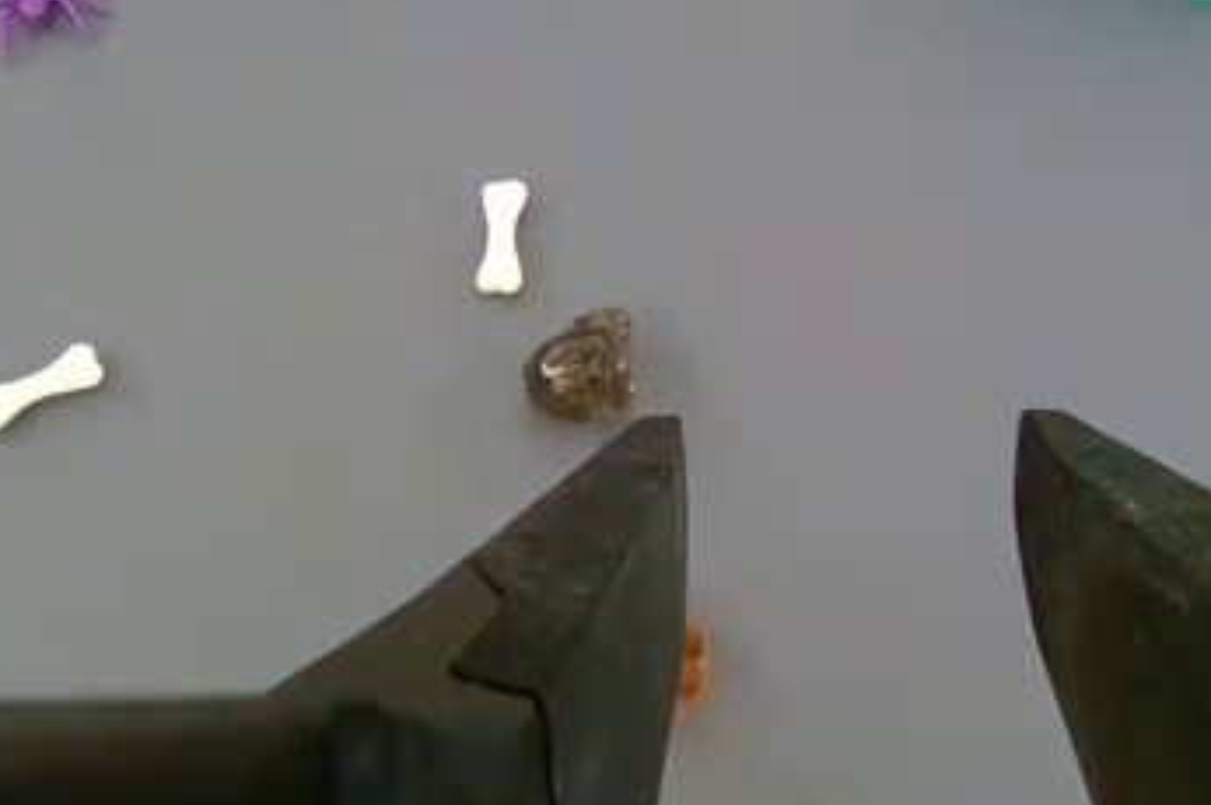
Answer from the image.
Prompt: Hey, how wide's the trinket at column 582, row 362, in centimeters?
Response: 2.0 centimeters

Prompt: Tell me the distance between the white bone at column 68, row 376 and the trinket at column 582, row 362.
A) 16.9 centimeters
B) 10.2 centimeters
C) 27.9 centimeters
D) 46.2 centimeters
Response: B

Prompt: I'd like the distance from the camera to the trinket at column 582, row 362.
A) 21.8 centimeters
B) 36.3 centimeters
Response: A

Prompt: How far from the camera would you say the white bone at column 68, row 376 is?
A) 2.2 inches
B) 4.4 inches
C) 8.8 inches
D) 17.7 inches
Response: C

